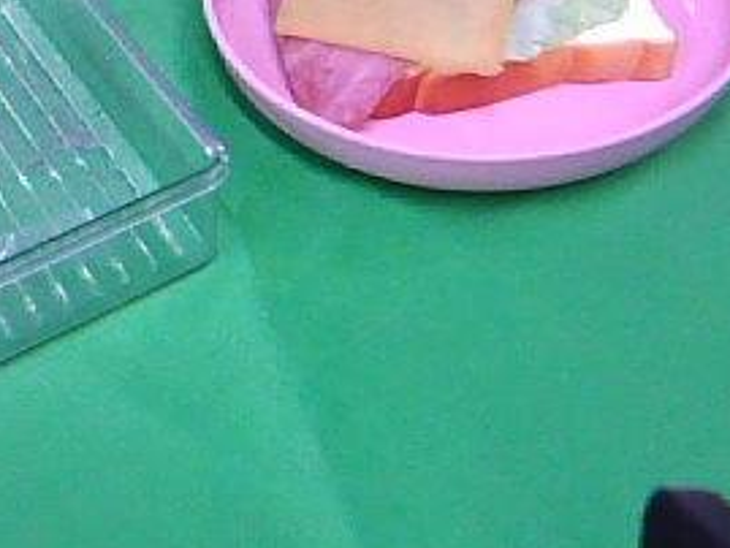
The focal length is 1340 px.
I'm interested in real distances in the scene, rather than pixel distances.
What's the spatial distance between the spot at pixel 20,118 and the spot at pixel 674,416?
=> 260 mm
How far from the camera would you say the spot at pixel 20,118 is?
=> 503 mm
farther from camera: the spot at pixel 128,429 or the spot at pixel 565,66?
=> The spot at pixel 565,66
